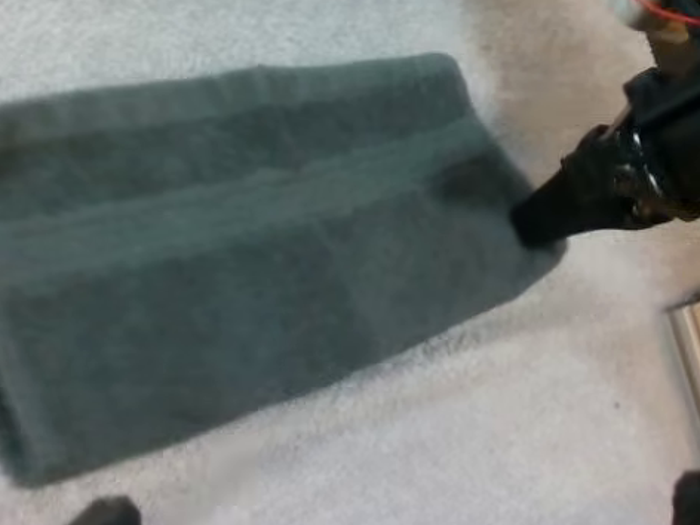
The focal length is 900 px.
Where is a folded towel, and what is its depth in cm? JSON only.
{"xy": [203, 251], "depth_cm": 35.7}
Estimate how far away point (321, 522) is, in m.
0.373
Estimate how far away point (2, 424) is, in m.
0.300
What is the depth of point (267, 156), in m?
0.391
